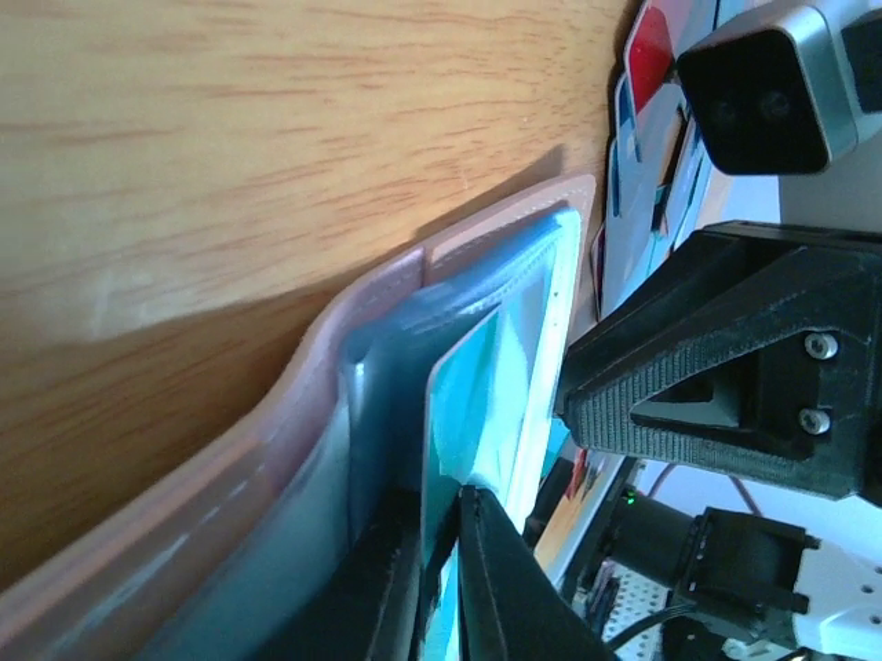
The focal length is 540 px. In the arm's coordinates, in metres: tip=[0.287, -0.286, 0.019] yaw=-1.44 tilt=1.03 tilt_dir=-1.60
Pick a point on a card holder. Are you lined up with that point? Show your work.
Card holder: pixel (97, 602)
Spot straight below the gripper: (440, 517)
Error right in the picture ~ -0.046 m
Error up in the picture ~ 0.033 m, after correcting for the viewing angle (in raw pixels, the point is below the landing spot)
Picture right, in the arm's axes = (cos(yaw), sin(yaw)) = (cos(-1.44), sin(-1.44)) = (0.130, -0.991)
Picture up, in the arm's axes = (-sin(yaw), cos(yaw)) = (0.991, 0.130)
Move = error right * picture right + error up * picture up = -0.046 * (0.130, -0.991) + 0.033 * (0.991, 0.130) = (0.027, 0.050) m
Goal = tip + move = (0.287, -0.286) + (0.027, 0.050) = (0.314, -0.236) m
Distance to move = sqrt(0.027**2 + 0.050**2) = 0.057 m
Lined up (within 0.02 m)? 0.057 >= 0.02, so no
